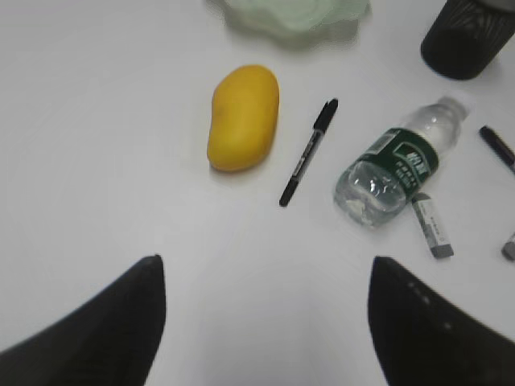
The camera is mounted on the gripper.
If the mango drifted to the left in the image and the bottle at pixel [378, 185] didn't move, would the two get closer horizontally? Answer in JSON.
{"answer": "no"}
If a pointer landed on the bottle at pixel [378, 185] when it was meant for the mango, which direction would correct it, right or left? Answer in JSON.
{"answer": "left"}
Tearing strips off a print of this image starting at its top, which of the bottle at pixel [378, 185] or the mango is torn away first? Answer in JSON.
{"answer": "the mango"}
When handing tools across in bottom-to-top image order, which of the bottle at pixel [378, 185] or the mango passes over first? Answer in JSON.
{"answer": "the bottle"}
